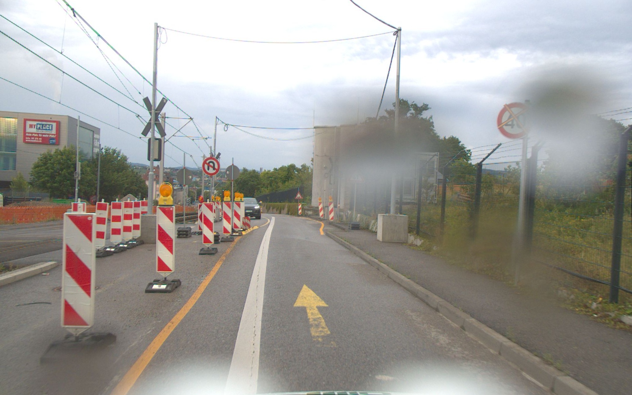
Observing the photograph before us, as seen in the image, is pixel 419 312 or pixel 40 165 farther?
pixel 40 165

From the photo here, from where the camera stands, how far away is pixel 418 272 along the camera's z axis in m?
10.2

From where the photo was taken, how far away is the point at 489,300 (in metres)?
7.84

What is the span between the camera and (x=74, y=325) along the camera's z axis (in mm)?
4984

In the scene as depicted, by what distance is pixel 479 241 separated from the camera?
12.0m

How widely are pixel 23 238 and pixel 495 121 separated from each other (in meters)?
15.8

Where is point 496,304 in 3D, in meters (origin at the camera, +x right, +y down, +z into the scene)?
(2.36, 1.42, 7.16)

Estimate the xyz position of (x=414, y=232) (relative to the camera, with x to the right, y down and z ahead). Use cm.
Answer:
(318, 123, 1807)

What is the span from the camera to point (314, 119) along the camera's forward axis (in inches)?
2245

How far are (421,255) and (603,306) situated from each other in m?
6.94

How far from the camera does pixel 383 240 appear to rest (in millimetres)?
17247

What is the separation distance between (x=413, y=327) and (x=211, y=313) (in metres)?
2.63

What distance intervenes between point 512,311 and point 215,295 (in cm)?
428

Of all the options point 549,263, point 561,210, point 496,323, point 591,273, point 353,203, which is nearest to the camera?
point 496,323

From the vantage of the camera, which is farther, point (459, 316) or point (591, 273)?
point (591, 273)

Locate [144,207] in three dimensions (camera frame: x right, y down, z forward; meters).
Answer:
(-5.95, 0.41, 17.93)

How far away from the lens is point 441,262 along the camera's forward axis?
1217 cm

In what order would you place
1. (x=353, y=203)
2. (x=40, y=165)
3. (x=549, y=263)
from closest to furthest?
(x=549, y=263) < (x=353, y=203) < (x=40, y=165)

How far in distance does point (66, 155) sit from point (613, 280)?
83.9 metres

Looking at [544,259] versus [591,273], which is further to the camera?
[544,259]

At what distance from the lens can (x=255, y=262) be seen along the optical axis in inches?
488

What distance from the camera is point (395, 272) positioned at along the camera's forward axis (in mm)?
10329

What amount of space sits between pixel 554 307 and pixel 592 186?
844 centimetres
